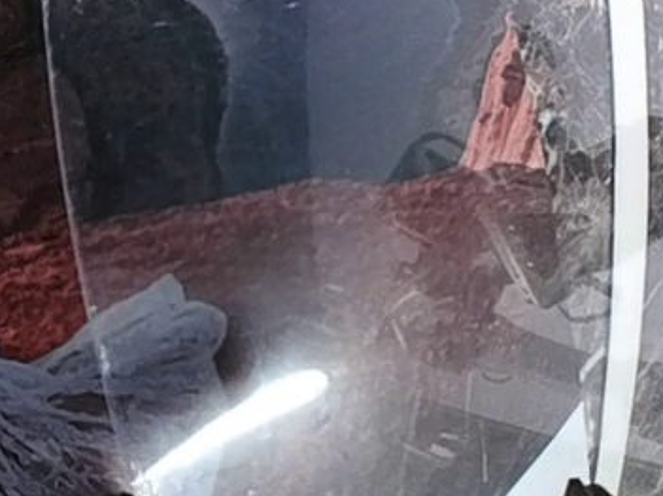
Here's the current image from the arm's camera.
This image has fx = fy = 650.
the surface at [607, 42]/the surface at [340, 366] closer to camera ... the surface at [340, 366]
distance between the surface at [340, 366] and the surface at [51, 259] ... 0.060m
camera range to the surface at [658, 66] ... 0.202m
